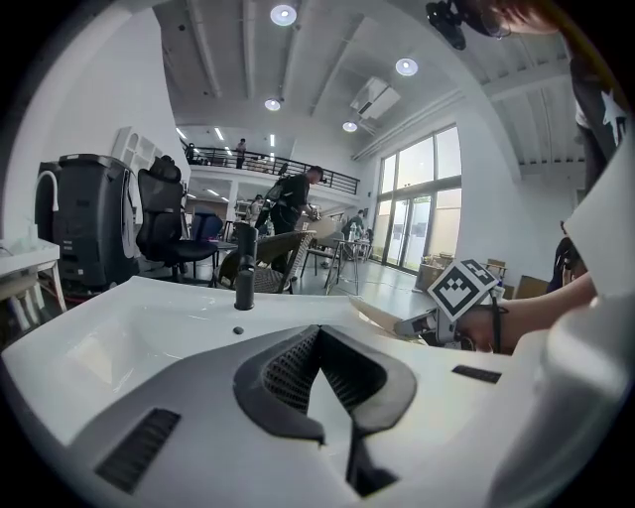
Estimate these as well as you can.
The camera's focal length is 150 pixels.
What's the depth of the spot at (389, 241) in this frame? (Unit: centimeters) A rough figure will do. Spell it out. Four hundred eighty-one centimetres
Hey, which is nearer the camera, the spot at (397, 202) or the spot at (436, 149)? The spot at (436, 149)
Depth of the spot at (412, 145) from the viewer? (Unit: centimeters) A rough figure will do. Spell it out. Three hundred eighty-seven centimetres
Give me the range from the camera to the spot at (289, 247). (Unit: centimeters) A rough figure will do. Spell it out. Fifty-nine centimetres
I wonder if the spot at (317, 390) is further away from the camera than the spot at (294, 213). Reply YES or NO. NO
How far is it from the spot at (317, 390) over to the spot at (389, 241)? (Unit: centimeters) A rough figure will do. Spell it out. Five hundred thirty-two centimetres
distance the spot at (294, 213) and the spot at (397, 202)
(Unit: centimeters) A rough figure will do. Spell it out. Four hundred twenty-nine centimetres
